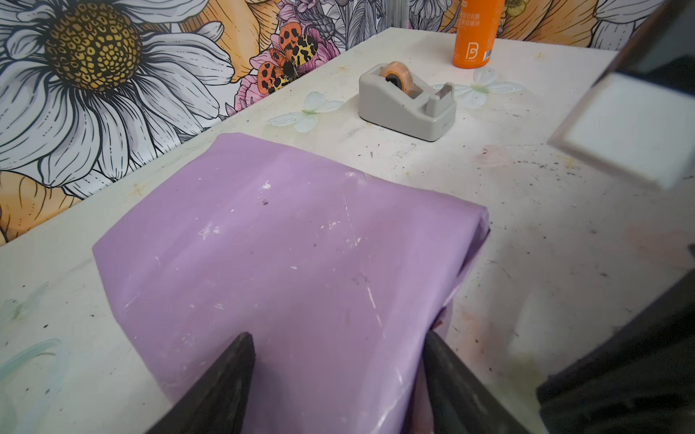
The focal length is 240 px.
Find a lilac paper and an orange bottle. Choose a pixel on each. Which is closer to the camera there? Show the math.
Lilac paper: at (276, 245), depth ≈ 12.8 cm
Orange bottle: at (483, 35), depth ≈ 34.0 cm
Comparison: 12.8 < 34.0
Answer: lilac paper
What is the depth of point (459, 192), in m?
0.229
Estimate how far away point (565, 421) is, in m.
0.096
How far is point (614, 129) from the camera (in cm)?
7.1
